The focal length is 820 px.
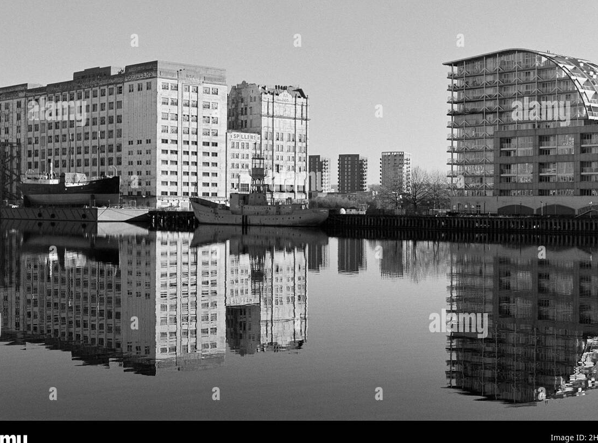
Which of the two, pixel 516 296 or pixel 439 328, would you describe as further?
pixel 516 296

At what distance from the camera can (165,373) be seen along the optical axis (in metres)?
22.2

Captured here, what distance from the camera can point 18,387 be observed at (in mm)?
20488

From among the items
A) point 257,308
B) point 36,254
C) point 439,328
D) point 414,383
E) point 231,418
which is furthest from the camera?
point 36,254

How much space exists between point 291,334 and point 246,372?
613 cm

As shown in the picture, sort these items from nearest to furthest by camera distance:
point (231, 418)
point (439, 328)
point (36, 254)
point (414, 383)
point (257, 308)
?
point (231, 418) < point (414, 383) < point (439, 328) < point (257, 308) < point (36, 254)

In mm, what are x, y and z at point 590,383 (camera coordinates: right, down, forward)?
(7635, 4236, 21458)

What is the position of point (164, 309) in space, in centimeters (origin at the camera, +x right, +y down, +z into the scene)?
(-552, 358, 3353)

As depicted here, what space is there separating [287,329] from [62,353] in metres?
8.23

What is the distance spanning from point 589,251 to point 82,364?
6135cm

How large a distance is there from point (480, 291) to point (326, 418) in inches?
994

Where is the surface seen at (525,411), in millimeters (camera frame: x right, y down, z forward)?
(5131, 4306, 18581)

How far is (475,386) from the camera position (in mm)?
20797

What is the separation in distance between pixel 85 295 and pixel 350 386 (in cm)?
2047

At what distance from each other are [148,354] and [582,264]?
42.9 metres

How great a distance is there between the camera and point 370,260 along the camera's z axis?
2606 inches

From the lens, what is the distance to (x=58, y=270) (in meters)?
49.5

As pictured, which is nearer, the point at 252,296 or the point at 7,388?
the point at 7,388

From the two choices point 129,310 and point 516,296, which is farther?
point 516,296

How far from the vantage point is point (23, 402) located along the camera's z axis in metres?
19.1

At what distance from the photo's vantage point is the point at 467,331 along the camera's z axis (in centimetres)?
2939

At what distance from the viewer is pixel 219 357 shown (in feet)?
80.7

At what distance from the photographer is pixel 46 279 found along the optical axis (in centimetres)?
4423
